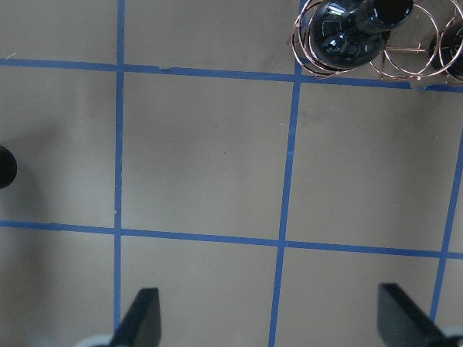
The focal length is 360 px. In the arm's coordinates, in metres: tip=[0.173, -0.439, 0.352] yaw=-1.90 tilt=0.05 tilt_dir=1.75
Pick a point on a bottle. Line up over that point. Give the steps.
Bottle: at (352, 24)
Going straight down, the gripper lands at: (259, 173)
Gap right in the picture ≈ 0.072 m
Gap up in the picture ≈ 0.150 m
Picture right, in the arm's axes = (cos(yaw), sin(yaw)) = (cos(-1.90), sin(-1.90)) = (-0.323, -0.946)
Picture up, in the arm's axes = (-sin(yaw), cos(yaw)) = (0.946, -0.323)
Move = gap right × picture right + gap up × picture up = 0.072 × (-0.323, -0.946) + 0.150 × (0.946, -0.323) = (0.119, -0.117) m
Goal = tip + move = (0.173, -0.439) + (0.119, -0.117) = (0.292, -0.556) m
Length of the move = √(0.119² + (-0.117)²) = 0.167 m
Already lined up (within 0.02 m)? 0.167 ≥ 0.02, so no
